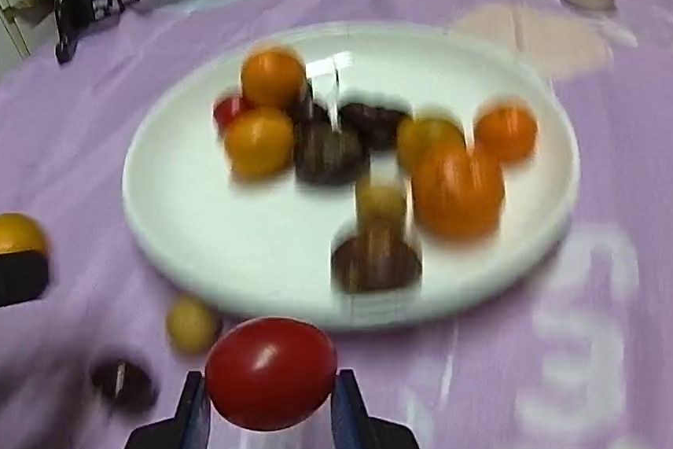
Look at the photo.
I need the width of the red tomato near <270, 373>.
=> 3.2 cm
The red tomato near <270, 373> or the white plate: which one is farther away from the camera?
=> The white plate
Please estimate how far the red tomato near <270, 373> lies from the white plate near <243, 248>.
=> 14.0 cm
